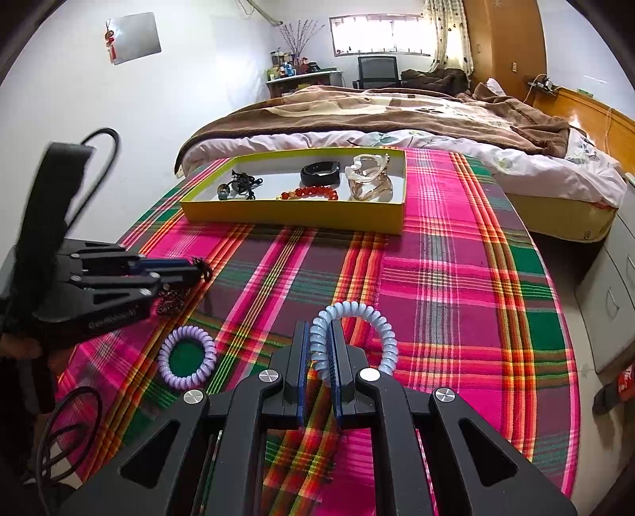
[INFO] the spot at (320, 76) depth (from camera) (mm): 2020
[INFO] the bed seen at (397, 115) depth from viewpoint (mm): 778
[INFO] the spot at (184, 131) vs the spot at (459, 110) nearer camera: spot at (459, 110)
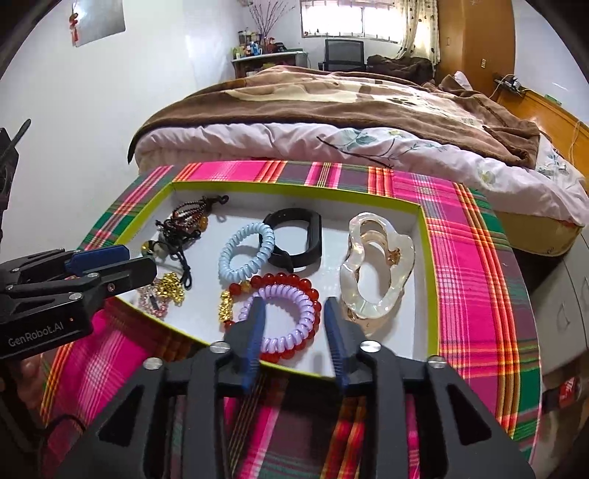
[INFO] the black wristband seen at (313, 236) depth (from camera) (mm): 181
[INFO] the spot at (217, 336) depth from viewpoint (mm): 148
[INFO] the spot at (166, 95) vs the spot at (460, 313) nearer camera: spot at (460, 313)
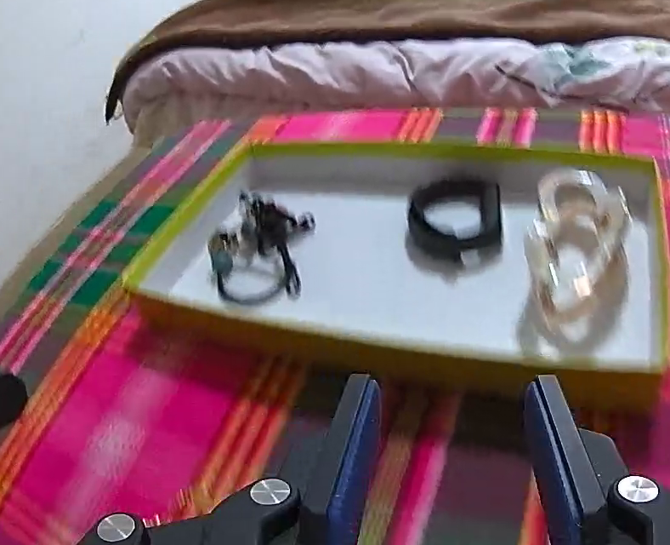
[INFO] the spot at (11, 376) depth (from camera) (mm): 163
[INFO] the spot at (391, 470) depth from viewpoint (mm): 201
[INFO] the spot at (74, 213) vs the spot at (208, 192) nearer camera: spot at (208, 192)
